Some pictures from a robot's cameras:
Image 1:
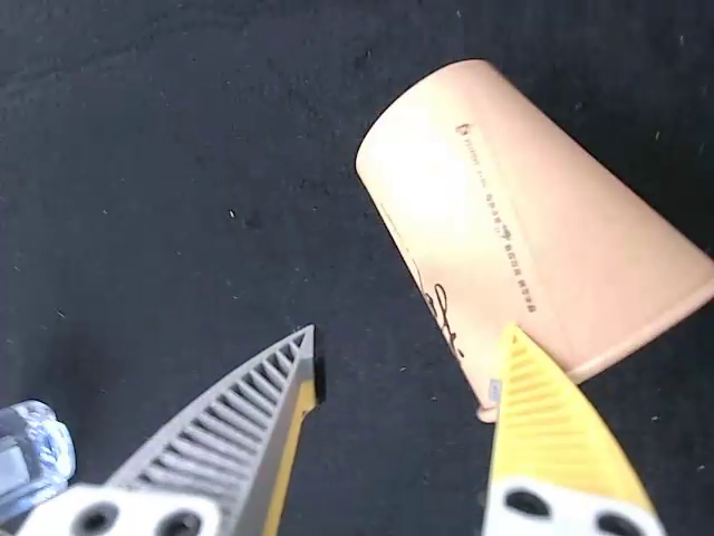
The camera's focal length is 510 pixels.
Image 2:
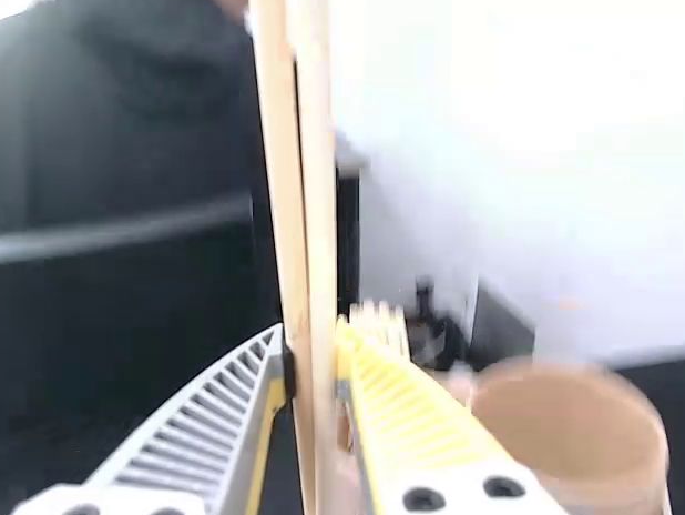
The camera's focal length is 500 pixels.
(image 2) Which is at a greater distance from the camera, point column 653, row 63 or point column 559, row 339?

Point column 559, row 339 is farther.

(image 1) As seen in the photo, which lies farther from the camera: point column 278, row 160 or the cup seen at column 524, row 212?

I'd go with point column 278, row 160.

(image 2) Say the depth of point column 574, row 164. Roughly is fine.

Around 94cm.

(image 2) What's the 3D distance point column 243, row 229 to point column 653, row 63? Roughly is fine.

Just about 67cm.

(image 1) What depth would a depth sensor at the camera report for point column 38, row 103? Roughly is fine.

Somewhere near 26cm.

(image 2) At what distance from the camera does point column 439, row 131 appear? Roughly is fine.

I'd estimate 128cm.

